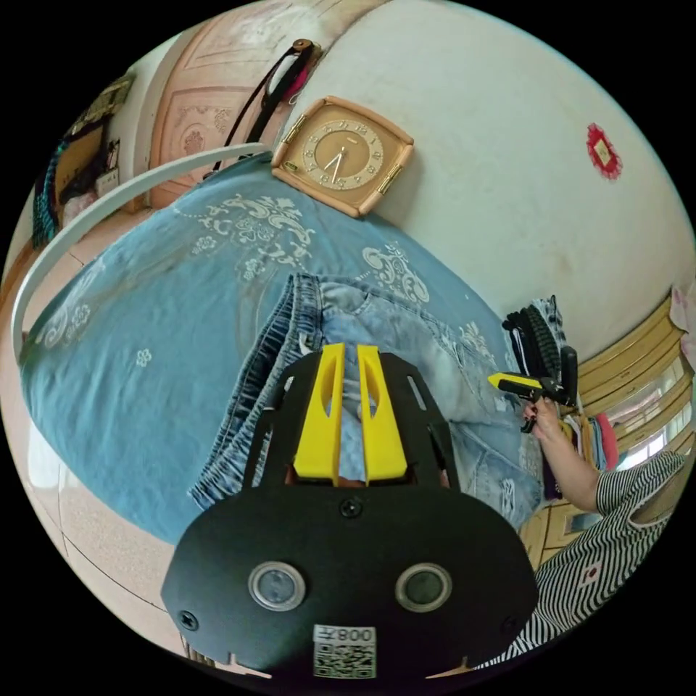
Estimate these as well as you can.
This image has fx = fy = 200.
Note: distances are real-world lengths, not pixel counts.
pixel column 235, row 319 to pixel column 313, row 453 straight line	12 in
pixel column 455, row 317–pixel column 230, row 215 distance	31 in
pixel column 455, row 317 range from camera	27 in
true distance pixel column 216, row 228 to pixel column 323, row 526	21 in
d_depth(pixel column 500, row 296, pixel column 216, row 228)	24 in
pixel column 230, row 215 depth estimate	15 in
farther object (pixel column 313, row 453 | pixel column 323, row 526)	pixel column 313, row 453
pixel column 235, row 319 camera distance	12 in
